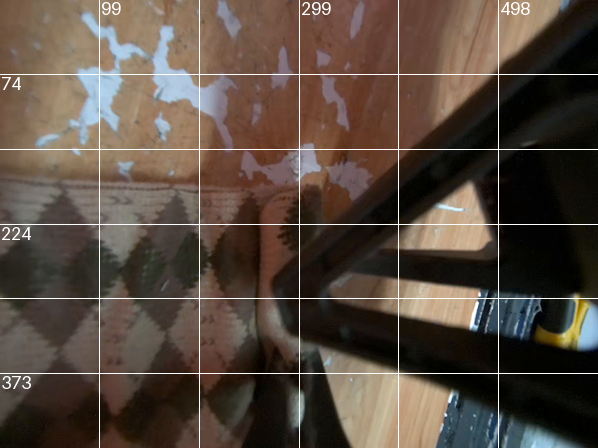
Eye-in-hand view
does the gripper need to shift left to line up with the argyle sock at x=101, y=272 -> Yes
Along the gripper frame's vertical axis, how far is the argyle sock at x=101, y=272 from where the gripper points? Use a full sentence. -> To bring the jaws onto the argyle sock at x=101, y=272 vertically in the wrist view, the gripper should travel 0.044 metres up.
